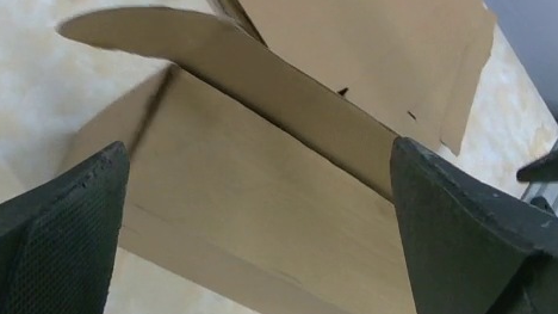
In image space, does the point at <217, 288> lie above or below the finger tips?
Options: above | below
below
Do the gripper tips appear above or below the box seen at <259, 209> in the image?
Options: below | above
above
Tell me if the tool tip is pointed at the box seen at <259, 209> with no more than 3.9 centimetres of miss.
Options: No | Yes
No
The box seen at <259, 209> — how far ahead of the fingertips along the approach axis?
2.4 centimetres
